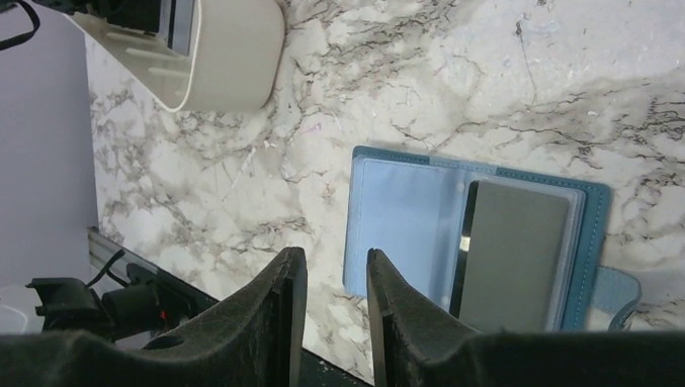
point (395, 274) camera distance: 115 millimetres
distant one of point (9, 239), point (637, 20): point (9, 239)
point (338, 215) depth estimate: 339 millimetres
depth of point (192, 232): 512 millimetres
